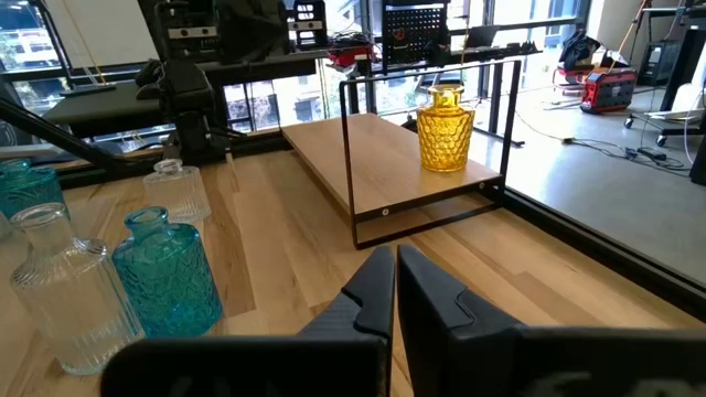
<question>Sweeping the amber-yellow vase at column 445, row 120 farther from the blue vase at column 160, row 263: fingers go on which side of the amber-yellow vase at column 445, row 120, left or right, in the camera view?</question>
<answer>left</answer>
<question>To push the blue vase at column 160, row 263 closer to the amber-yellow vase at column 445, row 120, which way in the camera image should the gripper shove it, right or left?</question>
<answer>right</answer>
